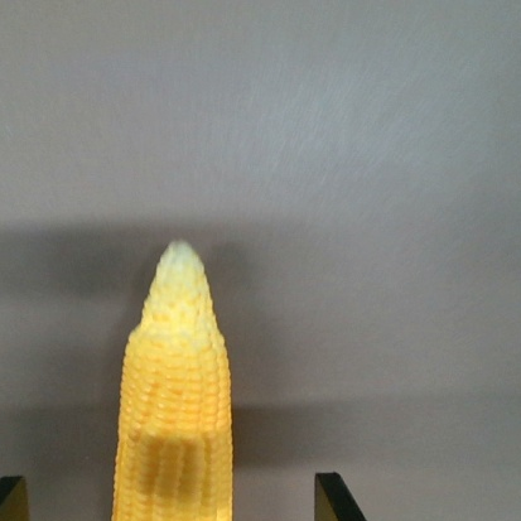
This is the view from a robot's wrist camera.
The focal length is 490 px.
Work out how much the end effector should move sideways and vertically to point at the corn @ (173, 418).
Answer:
Right 0.0 cm, up 2.3 cm.
